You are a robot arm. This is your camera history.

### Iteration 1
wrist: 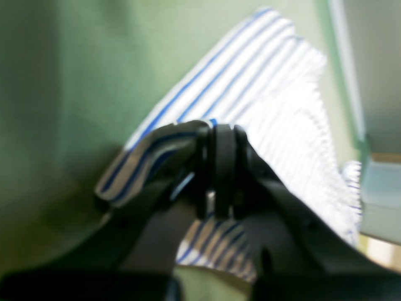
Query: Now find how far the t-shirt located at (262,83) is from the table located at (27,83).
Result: About 24.5cm.

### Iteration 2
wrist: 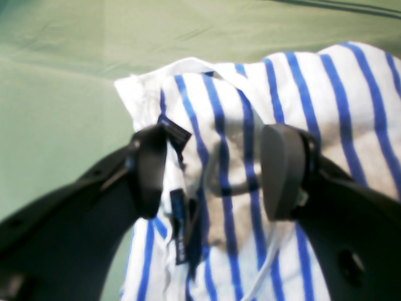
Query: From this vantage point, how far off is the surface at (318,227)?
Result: Somewhere near 8.1cm.
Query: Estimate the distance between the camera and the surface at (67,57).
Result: Close to 27.0cm.
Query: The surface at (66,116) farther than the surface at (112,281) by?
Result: Around 5.7cm, I think.
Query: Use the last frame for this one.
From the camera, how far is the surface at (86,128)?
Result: The camera is 23.8cm from the surface at (86,128).
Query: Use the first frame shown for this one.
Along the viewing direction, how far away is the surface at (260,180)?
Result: Depth: 8.1cm.
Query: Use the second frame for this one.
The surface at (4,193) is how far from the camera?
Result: Approximately 24.2cm.
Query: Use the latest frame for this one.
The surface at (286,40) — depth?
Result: It's about 21.3cm away.
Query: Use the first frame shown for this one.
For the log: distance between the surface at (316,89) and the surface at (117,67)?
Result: I get 36.1cm.
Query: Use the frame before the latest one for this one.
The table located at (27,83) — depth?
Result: Close to 14.5cm.
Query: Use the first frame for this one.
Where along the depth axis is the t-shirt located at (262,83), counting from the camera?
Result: Somewhere near 29.6cm.
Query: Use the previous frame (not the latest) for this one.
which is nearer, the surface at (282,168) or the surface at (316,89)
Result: Pretty sure it's the surface at (282,168).
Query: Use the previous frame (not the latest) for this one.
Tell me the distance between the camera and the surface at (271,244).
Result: About 7.2cm.
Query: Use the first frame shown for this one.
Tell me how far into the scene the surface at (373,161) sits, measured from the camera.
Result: I'd say 73.5cm.
